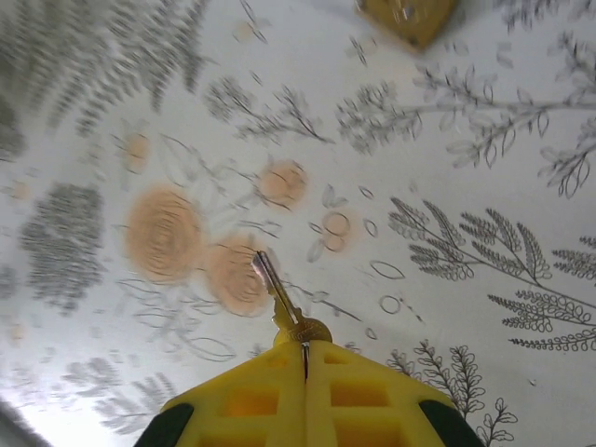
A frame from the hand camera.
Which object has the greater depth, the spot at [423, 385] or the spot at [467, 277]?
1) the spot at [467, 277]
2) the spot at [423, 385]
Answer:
1
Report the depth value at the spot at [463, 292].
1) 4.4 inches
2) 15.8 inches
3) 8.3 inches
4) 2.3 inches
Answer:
1
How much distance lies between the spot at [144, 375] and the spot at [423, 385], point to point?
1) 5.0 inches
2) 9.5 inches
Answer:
1
